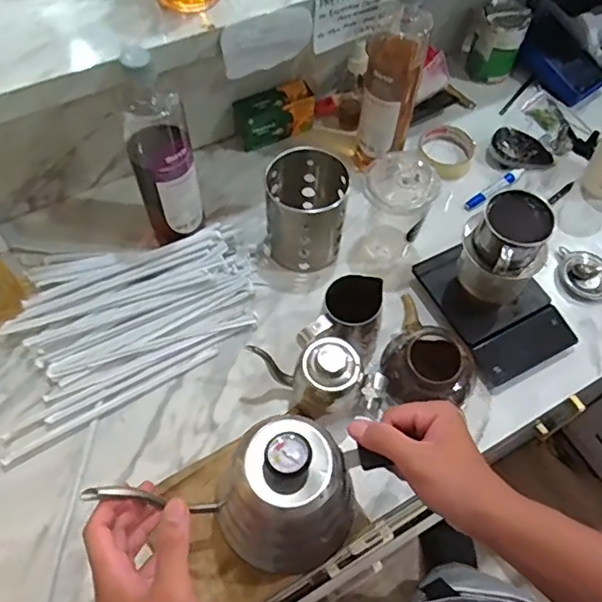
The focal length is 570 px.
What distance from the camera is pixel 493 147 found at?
825 millimetres

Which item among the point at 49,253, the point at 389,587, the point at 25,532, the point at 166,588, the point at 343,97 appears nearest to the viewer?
the point at 166,588

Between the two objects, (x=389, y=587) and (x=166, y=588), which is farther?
(x=389, y=587)

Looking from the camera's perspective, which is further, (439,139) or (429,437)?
(439,139)

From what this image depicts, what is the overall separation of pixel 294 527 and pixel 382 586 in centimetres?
99.2

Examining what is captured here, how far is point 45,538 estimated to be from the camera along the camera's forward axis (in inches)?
22.55

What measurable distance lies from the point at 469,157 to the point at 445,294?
267 mm

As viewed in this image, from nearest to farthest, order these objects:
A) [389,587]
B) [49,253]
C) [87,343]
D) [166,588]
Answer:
[166,588]
[87,343]
[49,253]
[389,587]

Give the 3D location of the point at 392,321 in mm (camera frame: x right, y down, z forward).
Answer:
(113, 25, 699)

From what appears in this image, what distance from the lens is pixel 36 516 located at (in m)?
0.584

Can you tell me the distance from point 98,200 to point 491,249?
53.0cm

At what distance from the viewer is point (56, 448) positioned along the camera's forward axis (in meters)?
0.613

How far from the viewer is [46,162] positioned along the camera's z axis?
0.720 meters

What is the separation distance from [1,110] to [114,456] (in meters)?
0.367

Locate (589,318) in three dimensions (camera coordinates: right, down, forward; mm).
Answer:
(367, 22, 714)

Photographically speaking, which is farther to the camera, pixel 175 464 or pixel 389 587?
pixel 389 587

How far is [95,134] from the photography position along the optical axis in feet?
2.424

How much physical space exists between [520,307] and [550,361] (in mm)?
76

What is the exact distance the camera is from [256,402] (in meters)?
0.652

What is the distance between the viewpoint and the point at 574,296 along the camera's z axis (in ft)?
2.390

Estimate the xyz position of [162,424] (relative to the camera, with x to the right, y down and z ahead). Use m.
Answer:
(-0.158, 0.141, 0.645)

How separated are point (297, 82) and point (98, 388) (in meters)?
0.512

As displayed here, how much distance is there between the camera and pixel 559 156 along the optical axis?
846mm
